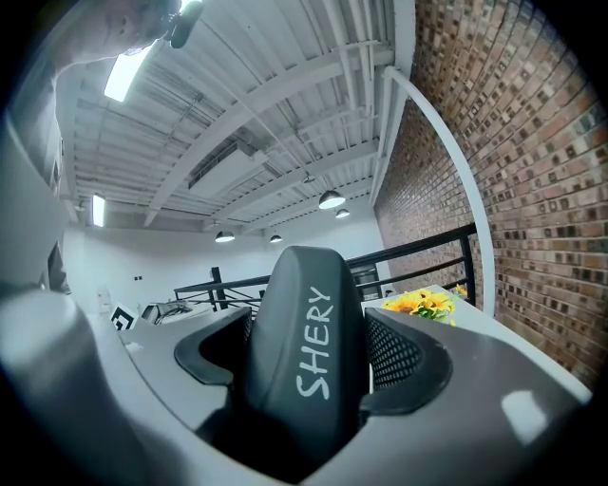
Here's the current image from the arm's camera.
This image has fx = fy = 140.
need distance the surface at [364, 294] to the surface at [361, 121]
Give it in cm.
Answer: 622.8 cm.
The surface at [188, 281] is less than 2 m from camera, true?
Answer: No.
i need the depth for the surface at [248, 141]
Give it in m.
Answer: 1.868 m.
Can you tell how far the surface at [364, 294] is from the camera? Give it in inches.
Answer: 231.2 in.
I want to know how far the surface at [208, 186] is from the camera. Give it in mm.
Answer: 2272 mm.
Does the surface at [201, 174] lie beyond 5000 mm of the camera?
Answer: No.
